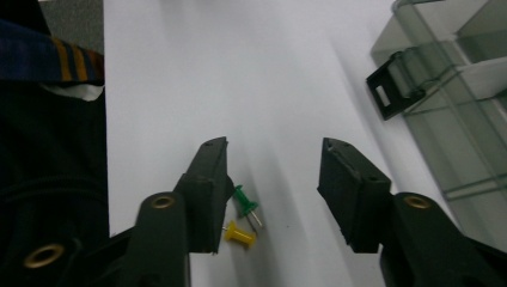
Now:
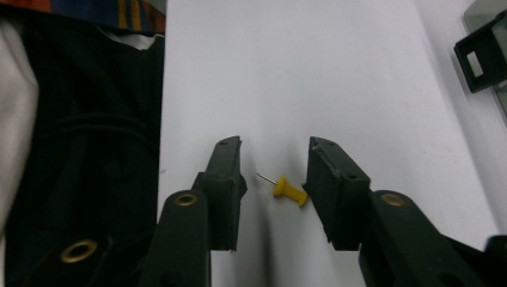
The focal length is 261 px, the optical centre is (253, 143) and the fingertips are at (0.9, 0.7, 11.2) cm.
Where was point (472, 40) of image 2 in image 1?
[378, 75]
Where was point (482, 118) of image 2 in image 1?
[396, 141]
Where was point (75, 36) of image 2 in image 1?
[15, 98]
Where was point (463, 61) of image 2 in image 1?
[374, 93]
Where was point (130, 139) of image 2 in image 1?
[84, 198]
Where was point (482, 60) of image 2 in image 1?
[388, 92]
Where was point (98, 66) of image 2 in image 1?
[43, 126]
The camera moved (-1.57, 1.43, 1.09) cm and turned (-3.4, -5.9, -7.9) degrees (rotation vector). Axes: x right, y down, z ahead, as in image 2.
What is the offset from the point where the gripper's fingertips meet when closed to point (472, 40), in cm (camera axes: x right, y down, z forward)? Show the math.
Match in image 1: (378, 75)
Lens distortion: small
Without the rotation = (378, 75) rotated by (3.4, 5.9, 7.9) degrees = (425, 75)
Shift in x = 425 - 472 = -47 px
Pixels from centre = 425 - 253 = 172 px
Depth = (focal length * move right - pixels from centre * move ahead) / shift = (261 * (-1.57) - 172 * 1.09) / (-47) = (-409.77 - 187.48) / (-47) = -597.25 / (-47) = 12.7 cm
Right of the camera ≈ 10.8 cm
Down from the camera ≈ -5.1 cm
Offset = (right, down, depth) - fingertips = (10.8, -5.1, 12.7) - (0.9, 0.7, 11.2) = (9.9, -5.8, 1.5) cm
Between the fingers? no
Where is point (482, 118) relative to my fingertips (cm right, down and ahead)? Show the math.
Match in image 1: (396, 141)
Lens distortion: small
Without the rotation = (396, 141) rotated by (3.4, 5.9, 7.9) degrees = (433, 148)
Shift in x = 433 - 482 = -49 px
Pixels from centre = 433 - 253 = 180 px
Depth = (focal length * move right - pixels from centre * move ahead) / shift = (261 * (-1.57) - 180 * 1.09) / (-49) = (-409.77 - 196.2) / (-49) = -605.97 / (-49) = 12.4 cm
Right of the camera = (x - centre x) * depth / focal length = (482 - 253) * 12.4 / 261 = 10.9 cm
Down from the camera = (y - centre y) * depth / focal length = (118 - 143) * 12.4 / 261 = -1.2 cm
Offset = (right, down, depth) - fingertips = (10.9, -1.2, 12.4) - (0.9, 0.7, 11.2) = (10.0, -1.9, 1.2) cm
Between the fingers? no
